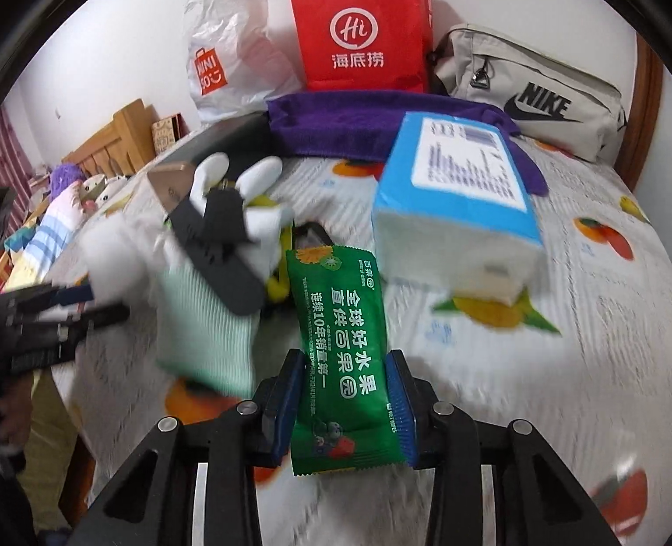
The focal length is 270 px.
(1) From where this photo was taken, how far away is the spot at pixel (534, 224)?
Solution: 10.6 cm.
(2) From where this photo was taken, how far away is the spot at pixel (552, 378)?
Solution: 10.4 cm.
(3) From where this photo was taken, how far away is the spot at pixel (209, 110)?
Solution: 47.0 cm.
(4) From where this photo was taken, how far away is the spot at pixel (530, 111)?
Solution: 28.2 cm.
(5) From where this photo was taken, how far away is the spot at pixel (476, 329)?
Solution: 13.2 cm.
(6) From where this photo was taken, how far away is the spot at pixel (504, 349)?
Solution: 12.2 cm.
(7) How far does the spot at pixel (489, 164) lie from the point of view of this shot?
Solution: 13.9 cm from the camera.
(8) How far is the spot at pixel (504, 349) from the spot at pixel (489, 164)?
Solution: About 11.1 cm apart.
